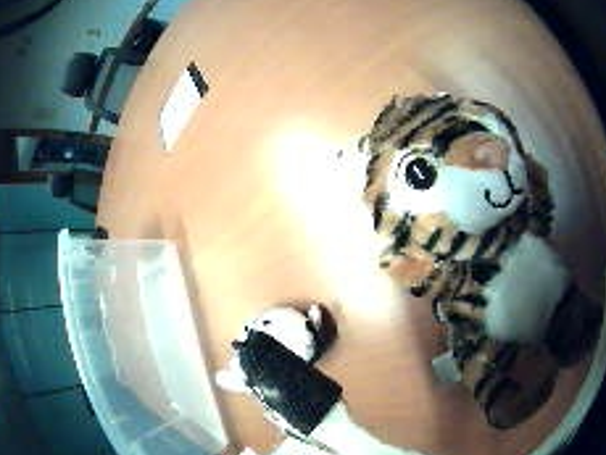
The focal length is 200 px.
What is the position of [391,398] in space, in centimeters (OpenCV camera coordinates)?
(8.2, 13.7, 12.4)

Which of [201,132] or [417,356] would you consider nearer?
[417,356]

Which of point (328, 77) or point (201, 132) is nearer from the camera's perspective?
point (328, 77)

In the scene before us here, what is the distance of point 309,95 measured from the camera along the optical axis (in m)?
0.176

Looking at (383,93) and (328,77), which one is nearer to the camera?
(383,93)

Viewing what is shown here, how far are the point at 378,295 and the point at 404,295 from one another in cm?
1.9

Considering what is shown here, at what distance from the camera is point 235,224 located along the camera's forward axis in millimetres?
215

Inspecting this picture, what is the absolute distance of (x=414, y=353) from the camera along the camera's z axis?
0.123 metres

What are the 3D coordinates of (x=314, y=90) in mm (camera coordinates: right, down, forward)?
(17, -132, 173)

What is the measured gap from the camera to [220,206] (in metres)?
0.231

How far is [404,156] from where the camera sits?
0.258 ft

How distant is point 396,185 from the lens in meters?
0.082

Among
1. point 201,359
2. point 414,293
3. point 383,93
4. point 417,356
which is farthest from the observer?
point 201,359

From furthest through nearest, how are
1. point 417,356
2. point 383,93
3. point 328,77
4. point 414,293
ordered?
point 328,77
point 383,93
point 417,356
point 414,293

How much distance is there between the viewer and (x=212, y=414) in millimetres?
210

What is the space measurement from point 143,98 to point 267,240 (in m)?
0.746

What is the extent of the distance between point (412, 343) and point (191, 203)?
0.311 metres

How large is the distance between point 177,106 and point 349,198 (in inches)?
15.41

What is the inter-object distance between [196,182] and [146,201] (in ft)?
0.768

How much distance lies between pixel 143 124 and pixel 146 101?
119 mm

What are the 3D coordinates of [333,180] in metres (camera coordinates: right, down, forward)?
(0.025, -0.039, 0.163)

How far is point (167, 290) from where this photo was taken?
0.234m

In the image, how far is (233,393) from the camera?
0.210 m
